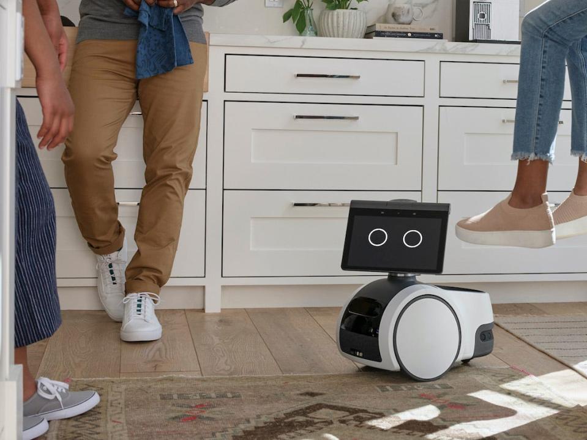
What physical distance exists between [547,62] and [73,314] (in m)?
1.69

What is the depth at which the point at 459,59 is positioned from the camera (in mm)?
2699

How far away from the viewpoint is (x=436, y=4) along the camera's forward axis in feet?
10.8

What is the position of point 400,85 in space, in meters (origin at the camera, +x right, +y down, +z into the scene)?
(0.38, -0.48, 2.66)

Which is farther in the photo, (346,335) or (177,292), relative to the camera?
(177,292)

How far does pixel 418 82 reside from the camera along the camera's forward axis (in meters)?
2.67

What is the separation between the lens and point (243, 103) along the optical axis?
8.47ft

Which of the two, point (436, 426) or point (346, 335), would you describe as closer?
point (436, 426)

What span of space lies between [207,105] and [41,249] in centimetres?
134

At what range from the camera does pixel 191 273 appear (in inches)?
103

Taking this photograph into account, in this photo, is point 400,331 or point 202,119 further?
point 202,119

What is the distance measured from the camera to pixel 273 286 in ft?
8.90

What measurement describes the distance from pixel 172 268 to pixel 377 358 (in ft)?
3.49

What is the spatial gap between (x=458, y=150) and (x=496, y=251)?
1.32 feet

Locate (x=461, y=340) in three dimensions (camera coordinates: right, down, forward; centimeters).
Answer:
(40, 29, 177)

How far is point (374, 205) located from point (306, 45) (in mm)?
941

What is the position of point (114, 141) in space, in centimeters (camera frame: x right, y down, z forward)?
(-56, -25, 233)

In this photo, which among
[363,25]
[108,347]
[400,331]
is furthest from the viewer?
[363,25]

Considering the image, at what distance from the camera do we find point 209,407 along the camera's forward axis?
1528 mm

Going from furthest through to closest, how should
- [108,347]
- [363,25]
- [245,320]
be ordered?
[363,25], [245,320], [108,347]

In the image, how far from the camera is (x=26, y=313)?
50.1 inches

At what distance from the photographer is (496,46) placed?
271 cm

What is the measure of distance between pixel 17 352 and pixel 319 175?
56.9 inches
